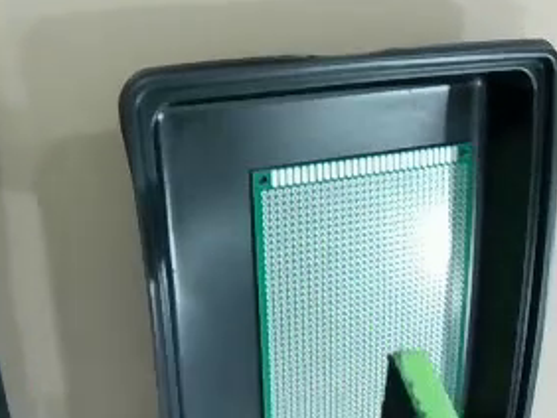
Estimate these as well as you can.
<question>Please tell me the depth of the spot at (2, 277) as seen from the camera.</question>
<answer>Roughly 206 millimeters.</answer>
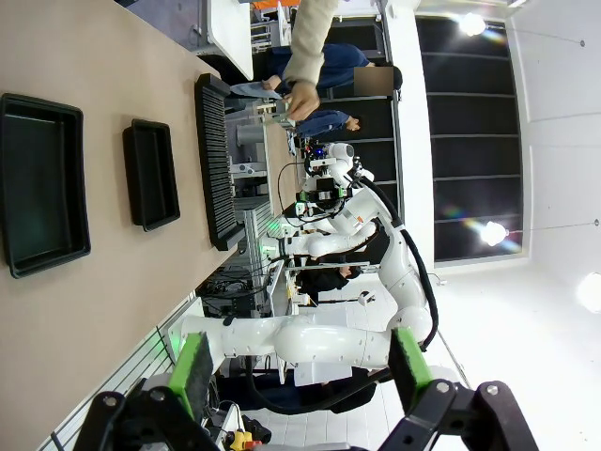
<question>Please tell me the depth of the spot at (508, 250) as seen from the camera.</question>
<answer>Roughly 5210 millimeters.</answer>
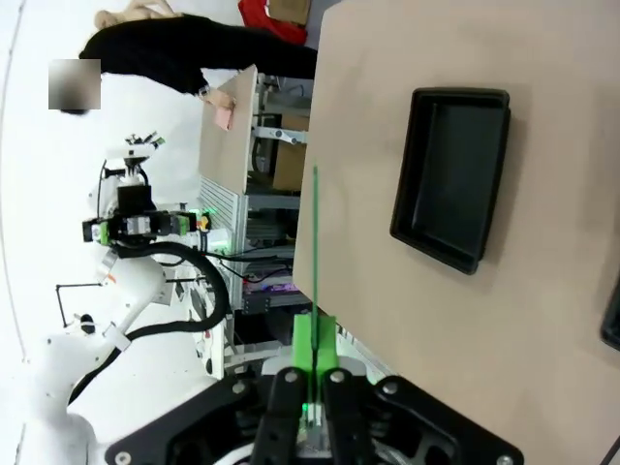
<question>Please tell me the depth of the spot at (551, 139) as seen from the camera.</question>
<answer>Roughly 264 millimeters.</answer>
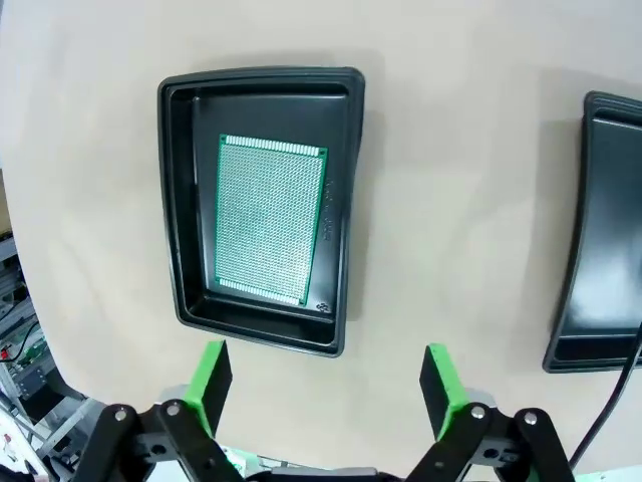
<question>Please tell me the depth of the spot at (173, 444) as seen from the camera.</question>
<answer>Roughly 82 millimeters.</answer>
